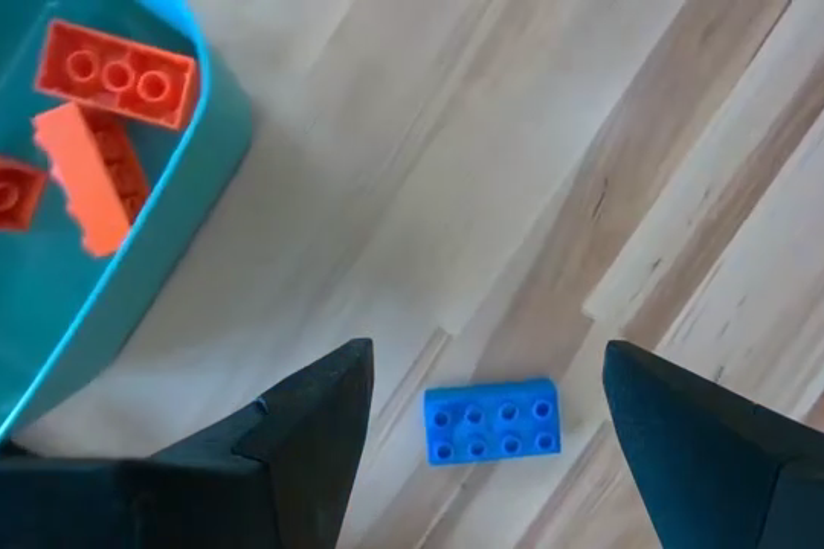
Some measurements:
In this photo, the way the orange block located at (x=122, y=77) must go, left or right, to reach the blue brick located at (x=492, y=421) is right.
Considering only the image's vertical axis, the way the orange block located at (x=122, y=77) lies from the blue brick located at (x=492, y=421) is up.
